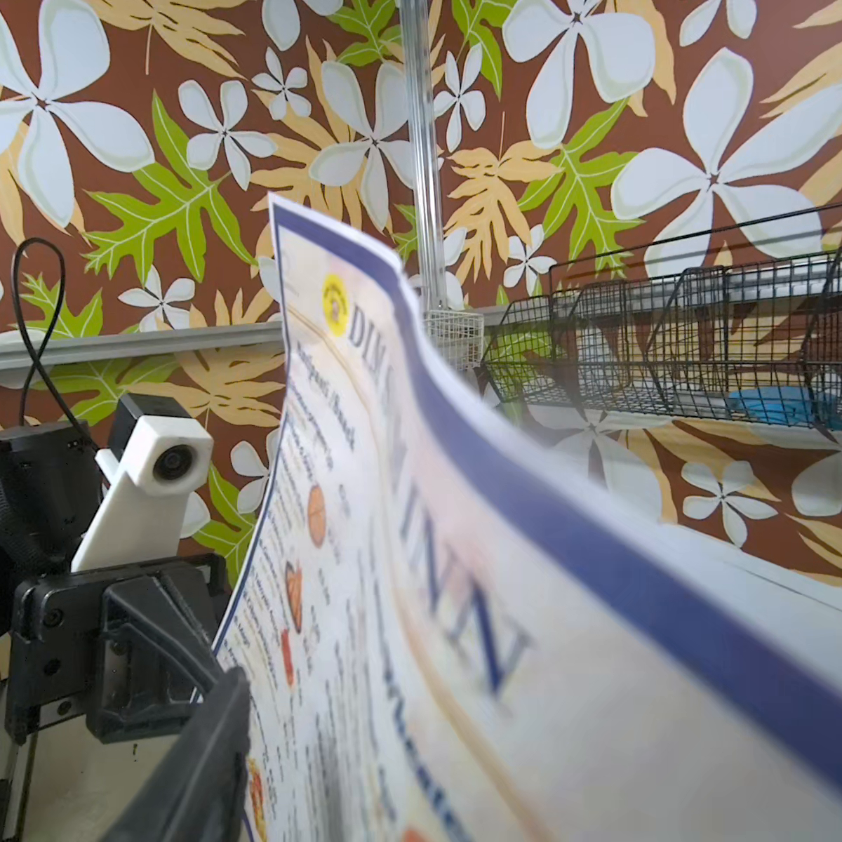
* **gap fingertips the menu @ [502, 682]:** 32 millimetres
